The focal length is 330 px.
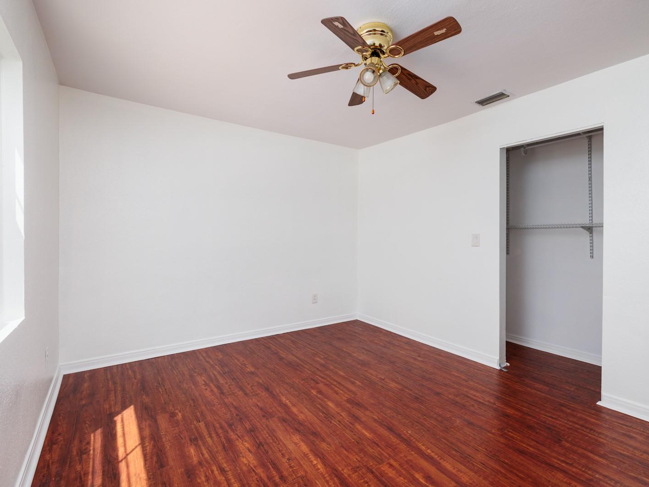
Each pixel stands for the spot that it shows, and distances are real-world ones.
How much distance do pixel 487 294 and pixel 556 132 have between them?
1558mm

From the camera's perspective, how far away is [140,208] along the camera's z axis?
10.7 feet

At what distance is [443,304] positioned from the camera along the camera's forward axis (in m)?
3.64

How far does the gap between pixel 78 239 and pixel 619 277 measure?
14.5ft

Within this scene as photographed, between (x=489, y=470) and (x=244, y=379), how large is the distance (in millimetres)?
1939

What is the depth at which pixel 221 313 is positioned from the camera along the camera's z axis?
3.74m

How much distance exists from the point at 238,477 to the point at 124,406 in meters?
1.22

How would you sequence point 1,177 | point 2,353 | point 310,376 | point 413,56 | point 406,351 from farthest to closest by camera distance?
point 406,351
point 310,376
point 413,56
point 1,177
point 2,353

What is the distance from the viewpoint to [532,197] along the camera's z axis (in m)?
3.69

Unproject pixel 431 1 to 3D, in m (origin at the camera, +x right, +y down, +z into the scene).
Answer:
(0.57, -1.30, 1.75)

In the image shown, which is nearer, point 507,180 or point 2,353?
point 2,353

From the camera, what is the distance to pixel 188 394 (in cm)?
261

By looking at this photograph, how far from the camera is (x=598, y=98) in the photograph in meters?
2.47

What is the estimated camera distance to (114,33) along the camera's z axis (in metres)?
2.11

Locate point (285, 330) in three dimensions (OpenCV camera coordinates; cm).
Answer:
(-49, 111, 421)

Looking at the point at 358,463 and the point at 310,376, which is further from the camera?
the point at 310,376

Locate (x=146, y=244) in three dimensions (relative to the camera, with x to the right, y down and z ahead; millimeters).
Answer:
(-1764, 14, 3299)

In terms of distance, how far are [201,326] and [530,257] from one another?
12.4 ft

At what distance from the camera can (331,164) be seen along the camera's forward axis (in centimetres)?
462

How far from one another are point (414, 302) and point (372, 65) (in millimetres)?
2802

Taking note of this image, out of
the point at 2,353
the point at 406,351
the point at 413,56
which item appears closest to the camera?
the point at 2,353

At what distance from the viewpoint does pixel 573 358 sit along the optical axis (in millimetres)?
3344

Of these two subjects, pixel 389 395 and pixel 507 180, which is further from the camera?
pixel 507 180
